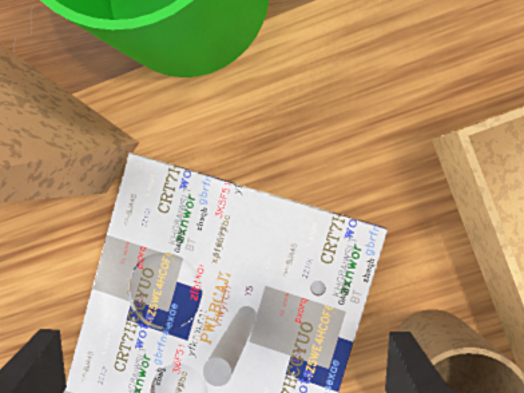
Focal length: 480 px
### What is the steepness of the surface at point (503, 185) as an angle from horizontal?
0°

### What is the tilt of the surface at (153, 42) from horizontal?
90°

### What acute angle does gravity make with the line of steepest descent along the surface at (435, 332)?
3°

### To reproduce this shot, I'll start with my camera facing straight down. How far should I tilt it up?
8°

